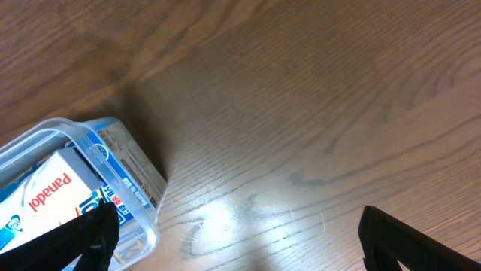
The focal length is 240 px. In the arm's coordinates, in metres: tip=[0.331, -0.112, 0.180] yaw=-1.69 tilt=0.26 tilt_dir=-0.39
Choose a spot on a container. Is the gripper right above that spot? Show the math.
Container: at (134, 187)
Going straight down, the gripper lands at: (227, 134)
Gap right in the image ≈ -0.086 m
Gap up in the image ≈ -0.034 m
Image right, in the arm's axes = (cos(yaw), sin(yaw)) = (cos(-1.69), sin(-1.69)) = (-0.119, -0.993)
Image up, in the arm's axes = (-sin(yaw), cos(yaw)) = (0.993, -0.119)
Move = gap right × image right + gap up × image up = -0.086 × (-0.119, -0.993) + (-0.034) × (0.993, -0.119) = (-0.024, 0.089) m
Target = tip + move = (0.331, -0.112) + (-0.024, 0.089) = (0.307, -0.023) m
Distance to move = √((-0.024)² + 0.089²) = 0.092 m
Lined up (within 0.02 m)? 0.092 ≥ 0.02, so no
